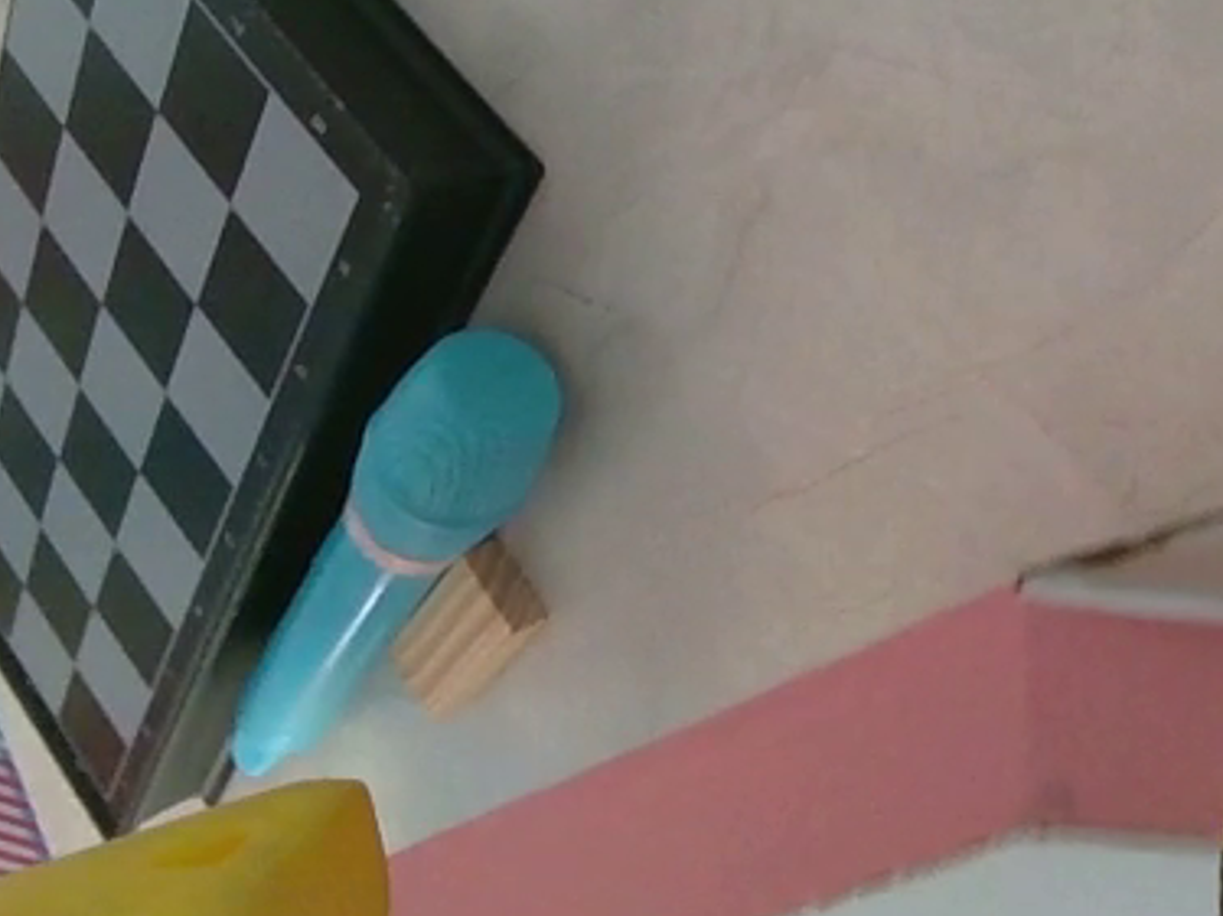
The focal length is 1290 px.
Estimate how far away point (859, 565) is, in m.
0.305
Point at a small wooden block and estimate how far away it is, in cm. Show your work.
Pixel: (484, 611)
Opposite edges: (431, 593), (505, 666)
Size in the image = √((505 - 431)² + (666 - 593)²) = 104 px
True size ≈ 3.1 cm
Depth = focal length · true size / size in the image = 1290 · 3.1 / 104 = 38.5 cm
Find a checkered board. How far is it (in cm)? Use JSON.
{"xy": [246, 193], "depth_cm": 34.7}
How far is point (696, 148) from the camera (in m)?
0.305
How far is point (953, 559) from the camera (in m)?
0.288
